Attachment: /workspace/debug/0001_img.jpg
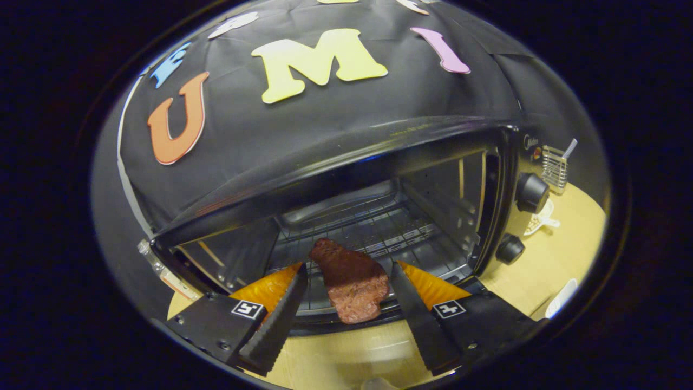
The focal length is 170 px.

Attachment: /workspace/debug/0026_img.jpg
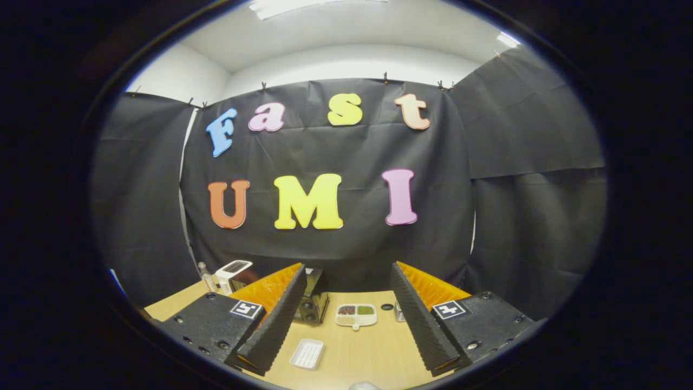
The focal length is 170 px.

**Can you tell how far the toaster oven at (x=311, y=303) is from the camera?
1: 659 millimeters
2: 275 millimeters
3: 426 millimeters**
3

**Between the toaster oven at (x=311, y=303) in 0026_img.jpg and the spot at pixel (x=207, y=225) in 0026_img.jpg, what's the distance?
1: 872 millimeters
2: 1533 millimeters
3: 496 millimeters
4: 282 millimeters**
1

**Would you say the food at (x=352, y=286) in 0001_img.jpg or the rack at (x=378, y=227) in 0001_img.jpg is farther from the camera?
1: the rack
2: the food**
1

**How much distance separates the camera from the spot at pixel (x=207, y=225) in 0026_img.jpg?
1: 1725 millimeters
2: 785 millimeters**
2

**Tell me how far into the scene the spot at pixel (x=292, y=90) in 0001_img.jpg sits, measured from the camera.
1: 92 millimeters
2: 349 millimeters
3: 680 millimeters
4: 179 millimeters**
2

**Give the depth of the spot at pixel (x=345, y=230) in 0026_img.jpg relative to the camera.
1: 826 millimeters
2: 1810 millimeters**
1

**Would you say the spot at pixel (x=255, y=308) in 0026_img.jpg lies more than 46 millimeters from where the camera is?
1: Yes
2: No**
1

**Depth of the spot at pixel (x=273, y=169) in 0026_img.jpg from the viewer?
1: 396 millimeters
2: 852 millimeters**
2

